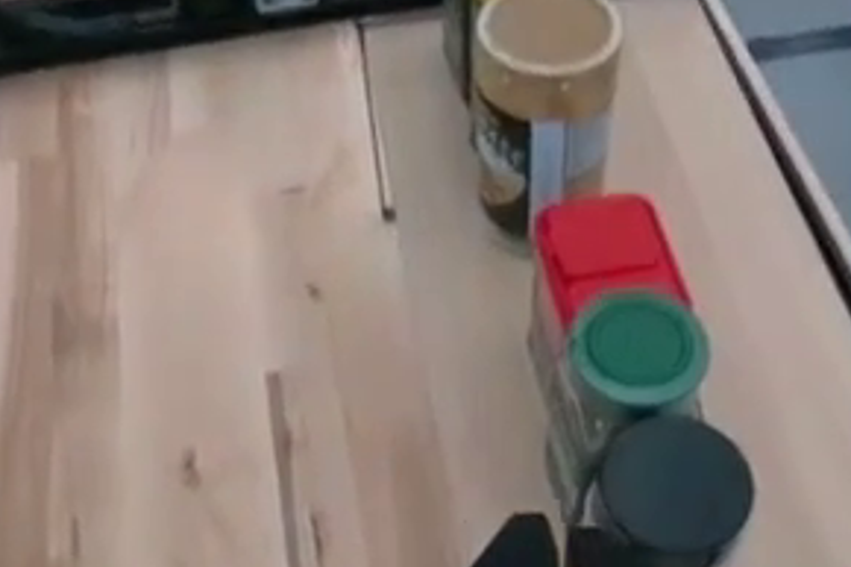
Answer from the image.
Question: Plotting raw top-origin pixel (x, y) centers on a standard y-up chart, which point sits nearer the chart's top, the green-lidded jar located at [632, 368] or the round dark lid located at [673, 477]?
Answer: the round dark lid

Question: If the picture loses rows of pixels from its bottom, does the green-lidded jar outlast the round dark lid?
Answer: yes

